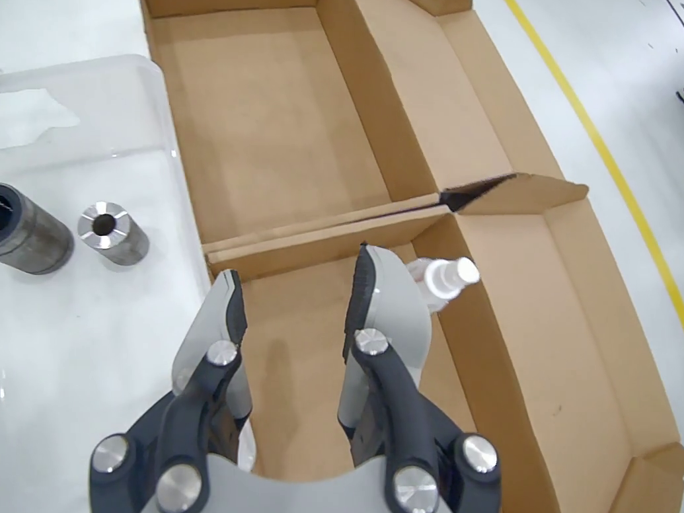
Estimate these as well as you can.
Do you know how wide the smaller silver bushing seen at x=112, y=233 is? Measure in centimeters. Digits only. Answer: 3.6
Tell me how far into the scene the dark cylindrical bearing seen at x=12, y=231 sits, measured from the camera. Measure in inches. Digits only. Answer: 8.1
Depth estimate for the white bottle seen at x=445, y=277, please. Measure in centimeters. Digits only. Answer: 19.1
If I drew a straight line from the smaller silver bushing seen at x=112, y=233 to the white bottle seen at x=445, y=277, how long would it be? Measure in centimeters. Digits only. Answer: 24.1
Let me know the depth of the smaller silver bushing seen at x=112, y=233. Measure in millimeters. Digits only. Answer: 237
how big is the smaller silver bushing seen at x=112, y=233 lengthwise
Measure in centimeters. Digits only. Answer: 5.8
